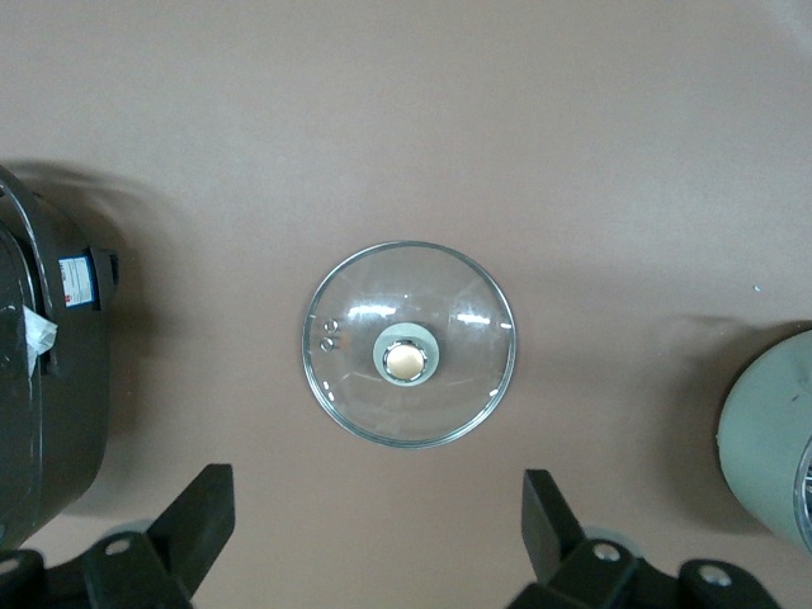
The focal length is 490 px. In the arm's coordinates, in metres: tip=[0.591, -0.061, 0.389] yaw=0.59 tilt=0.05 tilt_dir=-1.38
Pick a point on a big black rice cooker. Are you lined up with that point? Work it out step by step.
Big black rice cooker: pixel (45, 395)
Spot straight below the gripper: (406, 324)
Offset right in the picture ≈ -0.315 m
Offset up in the picture ≈ -0.039 m
Picture right, in the arm's axes = (cos(yaw), sin(yaw)) = (cos(0.59), sin(0.59)) = (0.831, 0.556)
Picture up, in the arm's axes = (-sin(yaw), cos(yaw)) = (-0.556, 0.831)
Move = offset right * picture right + offset up * picture up = -0.315 * (0.831, 0.556) + (-0.039) * (-0.556, 0.831) = (-0.240, -0.208) m
Target = tip + move = (0.591, -0.061) + (-0.240, -0.208) = (0.351, -0.269) m
Length of the move = sqrt((-0.240)^2 + (-0.208)^2) = 0.318 m
Lined up (within 0.02 m)? 0.318 >= 0.02, so no
